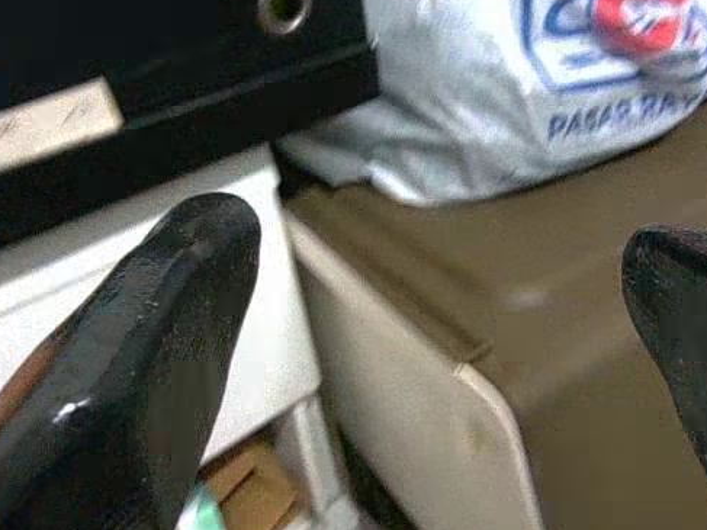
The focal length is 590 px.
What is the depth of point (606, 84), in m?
0.358
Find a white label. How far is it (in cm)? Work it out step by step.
Pixel: (21, 134)
Opposite edges: (14, 106), (33, 160)
Apparent size = sqrt((33 - 14)^2 + (160 - 106)^2) = 57 px
Physical size: about 2.1 cm
Depth = focal length * physical size / apparent size = 590 * 2.1 / 57 = 21.7 cm
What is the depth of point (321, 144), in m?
0.406
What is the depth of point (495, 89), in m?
0.330
